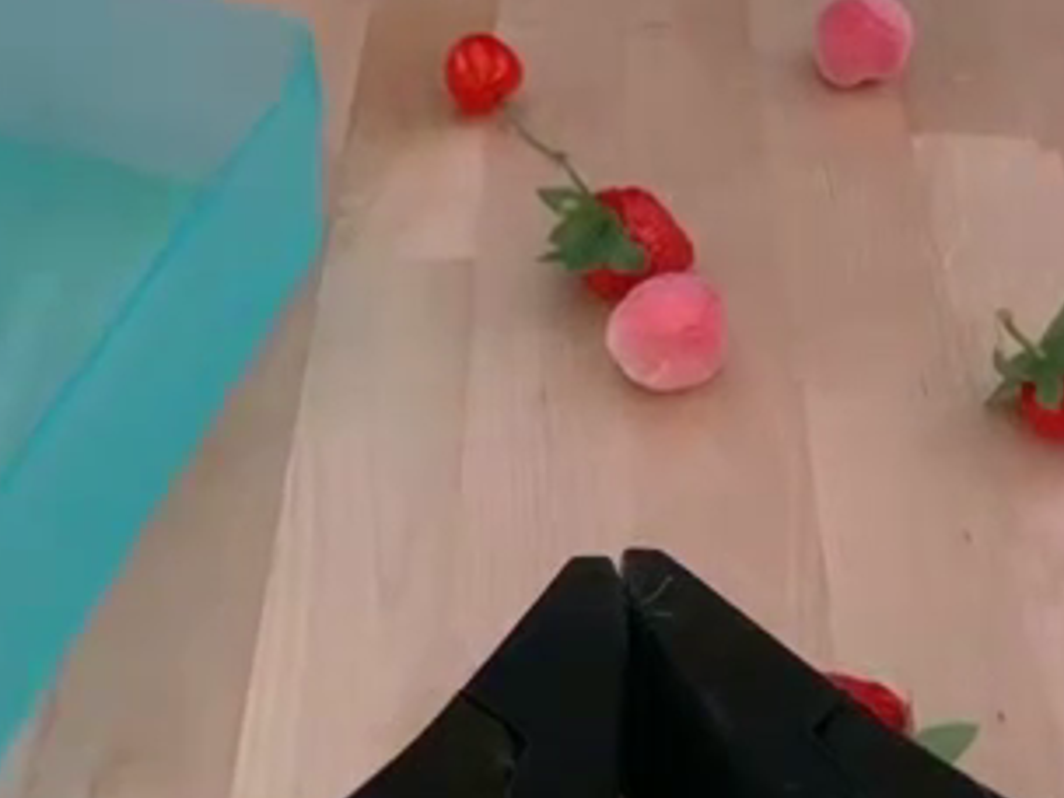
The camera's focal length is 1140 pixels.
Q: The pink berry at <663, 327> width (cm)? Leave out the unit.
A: 3.1
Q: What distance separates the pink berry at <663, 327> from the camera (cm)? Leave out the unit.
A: 30.5
